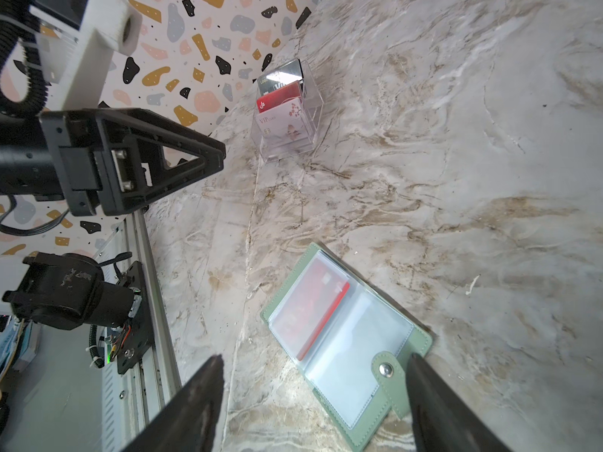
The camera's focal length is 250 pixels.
**what is distance of point (375, 269) to the camera
Answer in millimetres. Format: JSON**
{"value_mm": 255}

**Compute the depth difference, point (416, 31) minus point (276, 420). Answer in millimetres. Format: JSON**
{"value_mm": 129}

**i need the depth for point (372, 300)
Answer in millimetres. Format: JSON**
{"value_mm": 233}

**Estimate depth: point (187, 48). Answer in millimetres. Format: JSON**
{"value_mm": 588}

**Could you estimate how far point (19, 120) is from the camera? Answer in millimetres. Format: JSON**
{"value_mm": 188}

